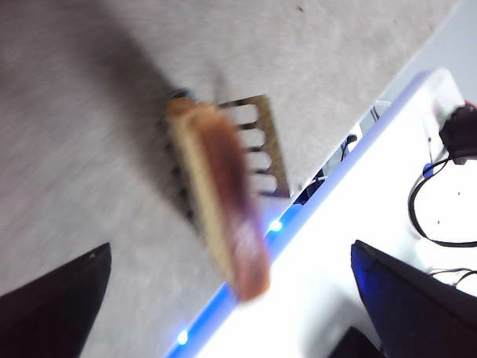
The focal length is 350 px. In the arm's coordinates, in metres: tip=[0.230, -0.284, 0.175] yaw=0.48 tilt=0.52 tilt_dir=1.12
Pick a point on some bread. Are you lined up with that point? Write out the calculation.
Bread: pixel (218, 204)
Where the gripper would land: (143, 210)
Offset right in the picture ≈ 0.019 m
Offset up in the picture ≈ 0.014 m
Picture right, in the arm's axes = (cos(yaw), sin(yaw)) = (cos(0.48), sin(0.48)) = (0.887, 0.462)
Picture up, in the arm's axes = (-sin(yaw), cos(yaw)) = (-0.462, 0.887)
Move = offset right * picture right + offset up * picture up = 0.019 * (0.887, 0.462) + 0.014 * (-0.462, 0.887) = (0.010, 0.021) m
New position = tip + move = (0.230, -0.284) + (0.010, 0.021) = (0.240, -0.263) m
Distance to move = sqrt(0.010^2 + 0.021^2) = 0.023 m
Lined up (within 0.02 m)? 0.023 >= 0.02, so no
